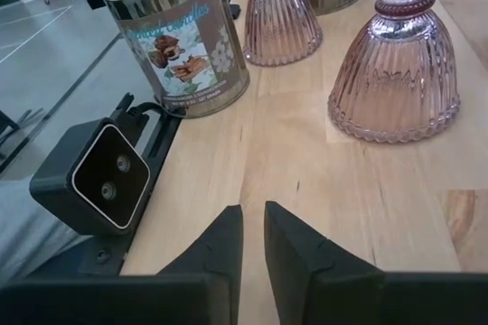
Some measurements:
The distance from the fingertips to the printed tin near [180, 45] is 12.6 cm.
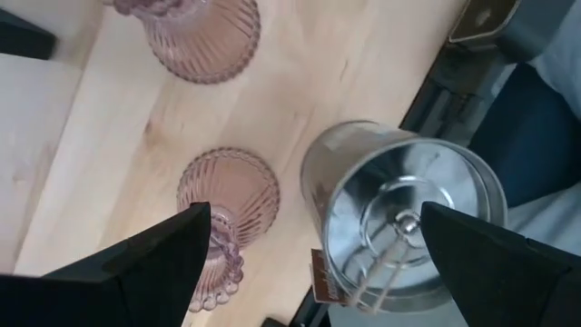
The distance from the fingertips to the silver candle tin near [399, 213] is 3.8 cm.
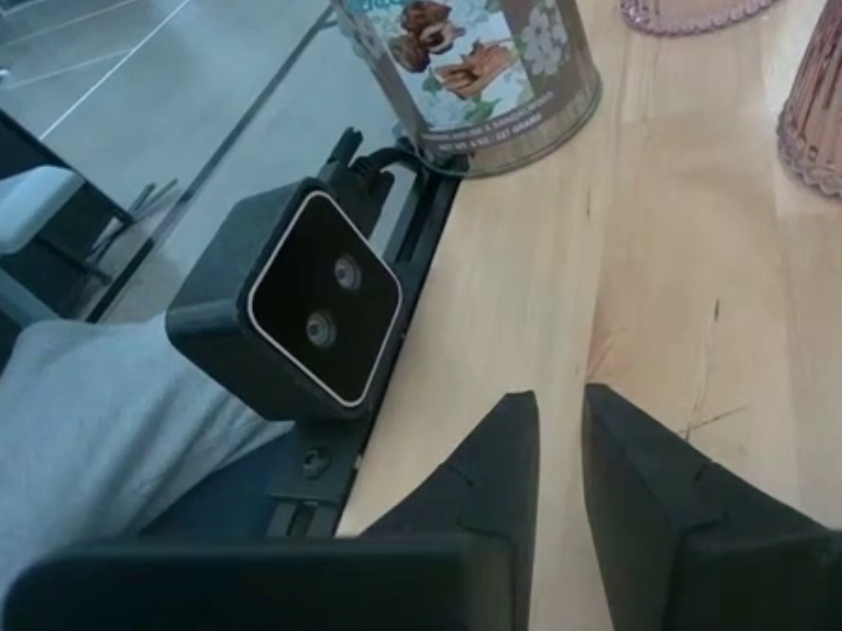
The distance from the fingertips to the printed label near [464, 60] is 12.5 cm.
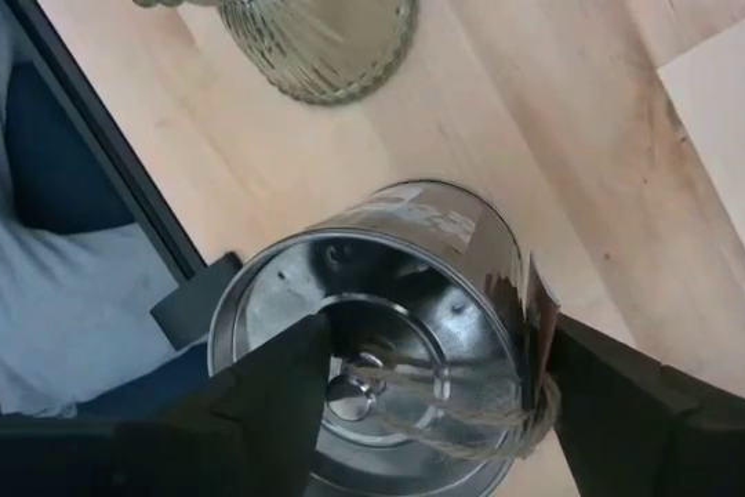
The distance from the fingertips to the silver tin holder near [411, 296] is 1.4 cm.
